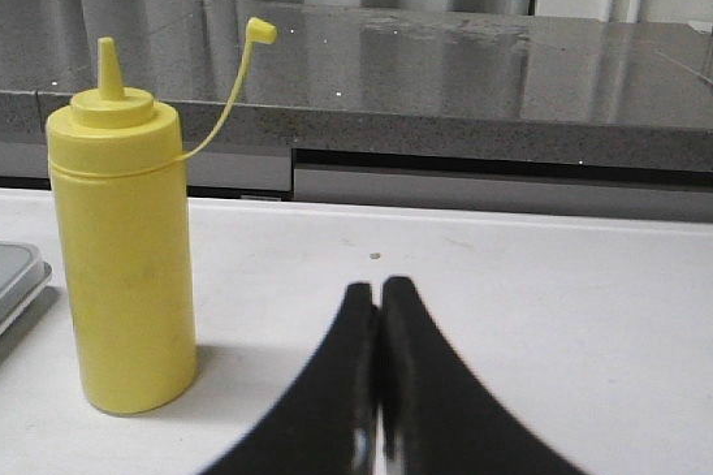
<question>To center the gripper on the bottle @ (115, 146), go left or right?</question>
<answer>left</answer>
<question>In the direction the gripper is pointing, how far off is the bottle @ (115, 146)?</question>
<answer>around 17.8 cm</answer>
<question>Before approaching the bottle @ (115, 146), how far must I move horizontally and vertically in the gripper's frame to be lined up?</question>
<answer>left by 12.4 cm, down by 2.9 cm</answer>
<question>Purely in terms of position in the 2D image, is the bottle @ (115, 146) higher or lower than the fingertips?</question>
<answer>higher</answer>
